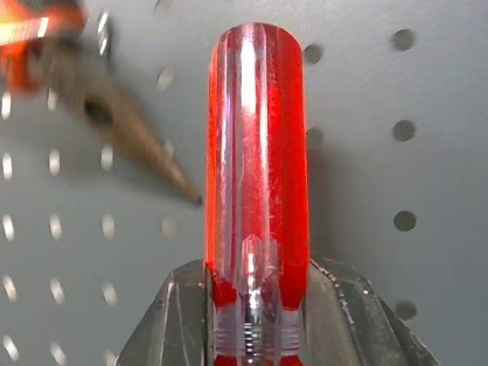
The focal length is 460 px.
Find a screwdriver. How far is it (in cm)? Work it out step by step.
Pixel: (256, 190)
Edge pixels: (204, 259), (308, 257)
Size in the image = sqrt((308 - 204)**2 + (259 - 257)**2) = 104 px
Real size ~ 2.2 cm
Distance = focal length * real size / size in the image = 460 * 2.2 / 104 = 9.7 cm
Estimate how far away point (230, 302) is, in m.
0.093
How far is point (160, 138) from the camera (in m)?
0.147
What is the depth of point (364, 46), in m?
0.128
